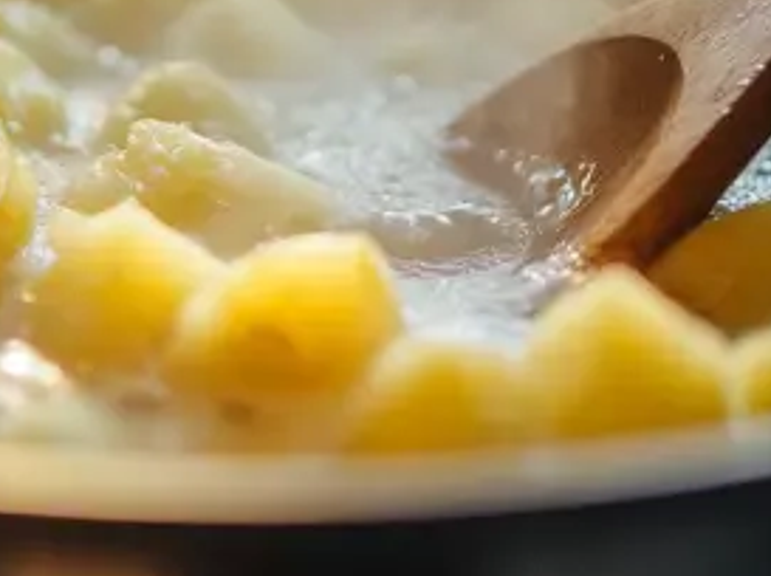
depth from camera for the diced potato cube at (204, 187)
I need it in centimeters. Roughly is fine. Answer: Approx. 61 cm.
What depth does the camera see the point at (718, 21) at? I need it in centimeters. Roughly is fine. Answer: Approx. 63 cm.
Would the point at (470, 385) be farther from the viewpoint than the point at (701, 74)? Reply YES or NO. Answer: NO.
the camera and the point at (495, 170) more than 130 cm apart? Reply YES or NO. Answer: NO.
Find the distance between the point at (470, 385) and the diced potato cube at (204, 187). I need it in centimeters. Roughly is fine. Answer: Approx. 10 cm.
